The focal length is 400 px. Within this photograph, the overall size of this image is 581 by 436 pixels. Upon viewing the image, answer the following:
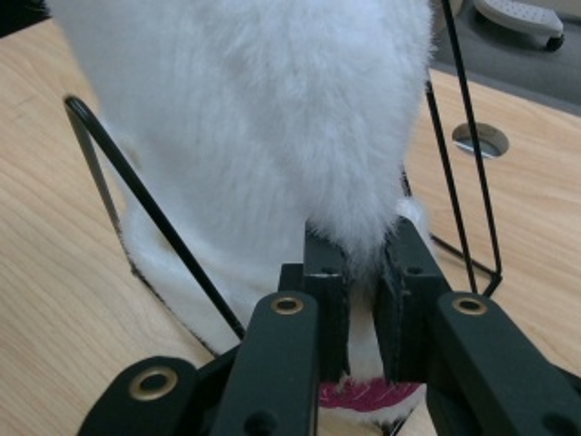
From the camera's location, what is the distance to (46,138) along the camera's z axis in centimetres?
37.8

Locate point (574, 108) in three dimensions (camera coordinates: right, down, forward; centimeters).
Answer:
(97.5, -37.8, 127.0)

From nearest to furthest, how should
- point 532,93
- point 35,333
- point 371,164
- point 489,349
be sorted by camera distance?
point 489,349
point 371,164
point 35,333
point 532,93

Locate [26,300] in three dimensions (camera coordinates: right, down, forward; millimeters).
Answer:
(-172, 54, 271)

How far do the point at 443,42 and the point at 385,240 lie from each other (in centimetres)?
176.4

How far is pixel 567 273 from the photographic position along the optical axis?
9.96 inches

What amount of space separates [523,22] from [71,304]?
5.951 feet

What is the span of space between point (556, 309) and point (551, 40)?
171.9 centimetres

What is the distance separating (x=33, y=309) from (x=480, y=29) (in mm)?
1902

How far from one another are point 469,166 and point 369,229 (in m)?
0.271

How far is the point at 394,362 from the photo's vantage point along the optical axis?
3.12 inches

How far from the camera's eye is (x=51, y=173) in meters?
0.348

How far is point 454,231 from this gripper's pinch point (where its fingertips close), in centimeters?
19.8

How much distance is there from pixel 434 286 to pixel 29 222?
0.329m

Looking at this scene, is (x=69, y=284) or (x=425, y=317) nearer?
(x=425, y=317)

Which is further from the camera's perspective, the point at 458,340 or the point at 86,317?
the point at 86,317

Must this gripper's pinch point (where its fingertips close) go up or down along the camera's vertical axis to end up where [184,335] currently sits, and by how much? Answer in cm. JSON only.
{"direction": "down", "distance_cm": 6.5}

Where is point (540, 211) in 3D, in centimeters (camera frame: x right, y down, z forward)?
(19.2, -0.5, 28.7)

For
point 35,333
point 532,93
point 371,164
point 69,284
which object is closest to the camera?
point 371,164

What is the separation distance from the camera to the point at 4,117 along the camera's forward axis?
1.328 ft

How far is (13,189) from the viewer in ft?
1.112

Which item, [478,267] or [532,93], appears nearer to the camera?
[478,267]

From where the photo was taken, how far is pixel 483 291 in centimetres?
24.7

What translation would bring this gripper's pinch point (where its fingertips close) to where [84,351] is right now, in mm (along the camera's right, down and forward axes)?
(-141, 73, 134)

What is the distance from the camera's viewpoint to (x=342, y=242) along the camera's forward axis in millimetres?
91

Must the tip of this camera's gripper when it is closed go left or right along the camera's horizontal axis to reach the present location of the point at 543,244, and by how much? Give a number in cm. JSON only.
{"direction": "right", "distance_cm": 16.4}

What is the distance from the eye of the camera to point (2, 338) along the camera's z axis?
256 mm
